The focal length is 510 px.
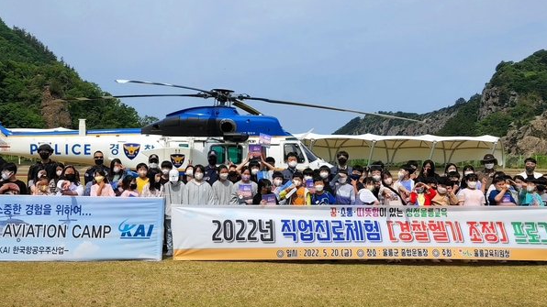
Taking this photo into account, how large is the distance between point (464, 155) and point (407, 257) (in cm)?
2439

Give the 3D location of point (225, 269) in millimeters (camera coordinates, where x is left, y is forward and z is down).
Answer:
(745, 7721, 1791)

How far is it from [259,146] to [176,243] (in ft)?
17.7

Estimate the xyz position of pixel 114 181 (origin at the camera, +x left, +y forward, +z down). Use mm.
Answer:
(3111, 9713, 558)

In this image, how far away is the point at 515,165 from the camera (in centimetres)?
4886

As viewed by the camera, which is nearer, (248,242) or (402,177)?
(248,242)

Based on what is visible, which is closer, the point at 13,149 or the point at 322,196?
the point at 322,196

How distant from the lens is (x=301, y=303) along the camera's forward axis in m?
6.00

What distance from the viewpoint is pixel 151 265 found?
789 centimetres

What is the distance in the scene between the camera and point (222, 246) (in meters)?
8.36

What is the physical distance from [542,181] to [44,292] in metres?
8.65

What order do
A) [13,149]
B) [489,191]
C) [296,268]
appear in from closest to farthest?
[296,268] → [489,191] → [13,149]

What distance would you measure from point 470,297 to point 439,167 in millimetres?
33351

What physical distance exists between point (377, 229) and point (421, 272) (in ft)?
3.26

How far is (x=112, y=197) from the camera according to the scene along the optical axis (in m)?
8.31

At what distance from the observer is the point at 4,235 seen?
785 cm

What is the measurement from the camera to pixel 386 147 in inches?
1217

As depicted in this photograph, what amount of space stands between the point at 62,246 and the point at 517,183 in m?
8.15

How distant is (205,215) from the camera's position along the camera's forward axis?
8412 millimetres

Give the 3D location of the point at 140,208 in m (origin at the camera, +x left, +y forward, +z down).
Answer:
(2.21, 8.29, 0.92)

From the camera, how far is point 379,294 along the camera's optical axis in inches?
257

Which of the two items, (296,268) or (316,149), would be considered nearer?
(296,268)

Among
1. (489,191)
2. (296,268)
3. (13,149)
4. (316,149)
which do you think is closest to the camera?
(296,268)
